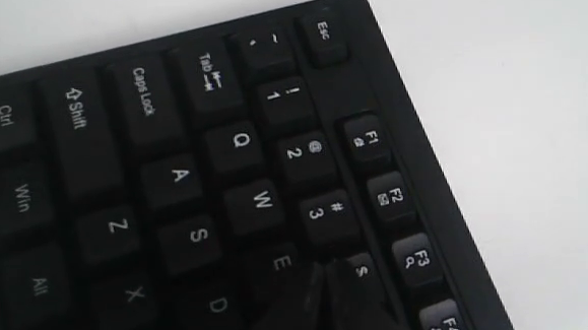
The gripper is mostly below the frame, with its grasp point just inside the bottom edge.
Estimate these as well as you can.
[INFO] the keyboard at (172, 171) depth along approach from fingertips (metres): 0.032
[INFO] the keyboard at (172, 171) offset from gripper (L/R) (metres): left by 0.042
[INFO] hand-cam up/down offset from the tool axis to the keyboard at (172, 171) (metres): up by 0.028
